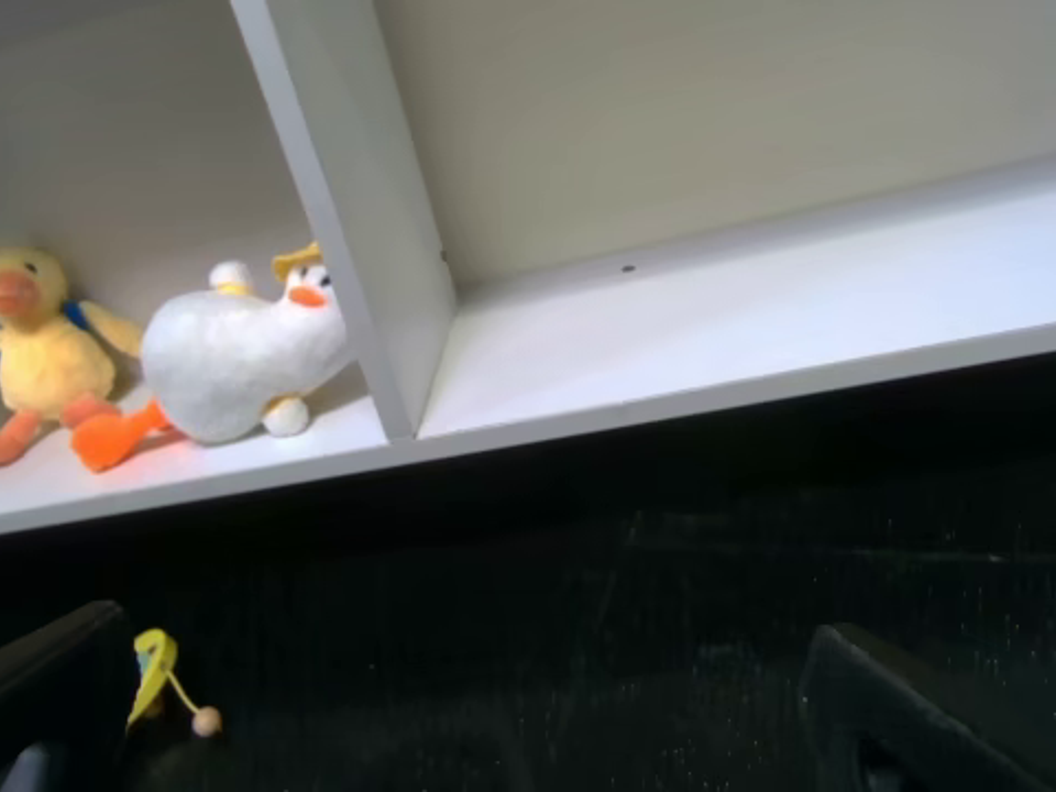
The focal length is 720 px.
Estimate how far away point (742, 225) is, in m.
0.455
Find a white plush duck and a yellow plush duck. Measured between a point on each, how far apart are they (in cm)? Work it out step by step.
White plush duck: at (240, 353), depth ≈ 34.0 cm
Yellow plush duck: at (45, 353), depth ≈ 43.1 cm
Gap in the image plane ≈ 14.9 cm
Depth gap = 43.1 - 34.0 = 9.1 cm
Straight-line distance = √(gap in the image plane² + depth gap²) = √(14.9² + 9.1²) = 17.5 cm
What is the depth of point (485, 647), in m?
0.326
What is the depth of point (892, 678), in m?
0.083
